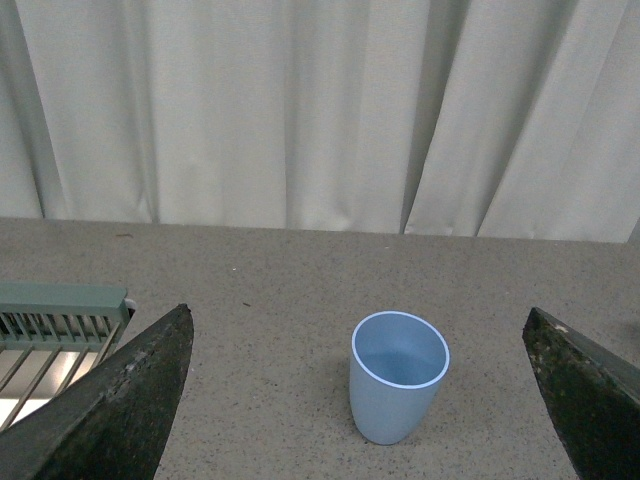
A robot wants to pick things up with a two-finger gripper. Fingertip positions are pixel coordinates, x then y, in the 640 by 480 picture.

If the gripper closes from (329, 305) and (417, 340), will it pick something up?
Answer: No

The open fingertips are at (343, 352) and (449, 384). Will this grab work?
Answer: Yes

